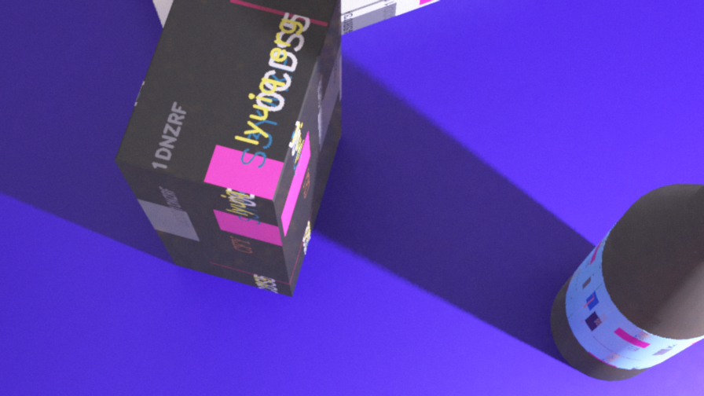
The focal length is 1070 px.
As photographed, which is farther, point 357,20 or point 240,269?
point 357,20

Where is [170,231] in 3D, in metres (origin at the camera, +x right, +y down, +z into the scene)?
(-0.084, 0.015, 0.493)

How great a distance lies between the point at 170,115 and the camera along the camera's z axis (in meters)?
0.41

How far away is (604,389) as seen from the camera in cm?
54.4

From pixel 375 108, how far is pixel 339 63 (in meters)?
0.10

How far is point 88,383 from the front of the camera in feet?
1.78

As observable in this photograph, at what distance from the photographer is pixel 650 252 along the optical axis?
40.2 cm

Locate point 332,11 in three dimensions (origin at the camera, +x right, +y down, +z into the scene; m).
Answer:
(-0.008, -0.075, 0.429)

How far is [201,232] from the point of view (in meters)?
0.48

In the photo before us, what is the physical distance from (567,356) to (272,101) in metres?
0.22

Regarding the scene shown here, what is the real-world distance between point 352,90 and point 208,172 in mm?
202

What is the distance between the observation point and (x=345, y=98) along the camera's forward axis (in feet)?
1.95

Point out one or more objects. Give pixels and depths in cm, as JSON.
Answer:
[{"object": "box", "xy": [238, 134], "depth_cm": 41.2}]

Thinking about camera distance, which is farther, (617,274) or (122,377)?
(122,377)

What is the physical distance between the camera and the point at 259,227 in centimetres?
44.3

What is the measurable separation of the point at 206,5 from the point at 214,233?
10.4cm

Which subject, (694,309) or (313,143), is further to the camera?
(313,143)

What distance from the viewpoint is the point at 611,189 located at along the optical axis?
0.58 meters
